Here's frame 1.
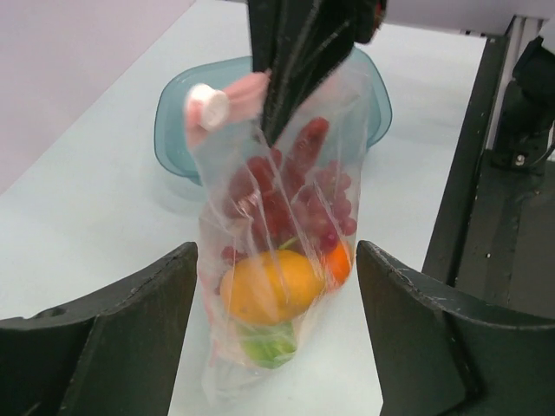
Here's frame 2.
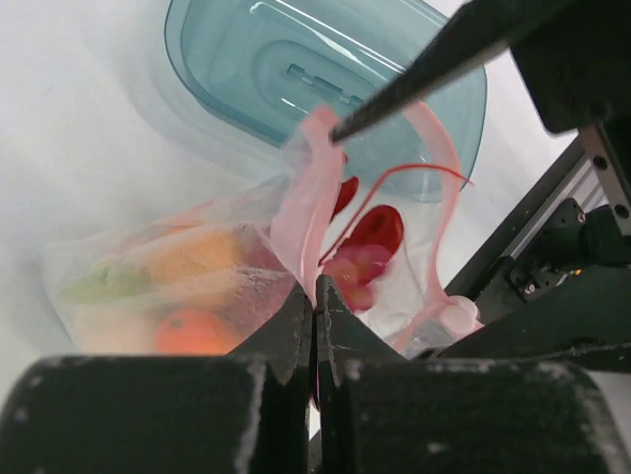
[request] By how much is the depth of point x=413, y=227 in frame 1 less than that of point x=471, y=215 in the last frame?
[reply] 9.9 centimetres
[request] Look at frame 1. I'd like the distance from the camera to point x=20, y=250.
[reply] 52.7 centimetres
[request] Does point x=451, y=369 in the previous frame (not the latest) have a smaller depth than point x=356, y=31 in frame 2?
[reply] Yes
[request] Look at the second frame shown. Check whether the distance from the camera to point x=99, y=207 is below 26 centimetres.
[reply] No
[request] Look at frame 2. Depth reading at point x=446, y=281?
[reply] 54.2 centimetres
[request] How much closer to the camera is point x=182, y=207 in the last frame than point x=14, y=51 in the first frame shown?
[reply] 12.7 centimetres
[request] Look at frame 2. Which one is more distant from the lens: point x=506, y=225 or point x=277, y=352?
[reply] Point x=506, y=225
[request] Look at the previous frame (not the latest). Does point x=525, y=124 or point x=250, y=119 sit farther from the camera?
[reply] Point x=525, y=124
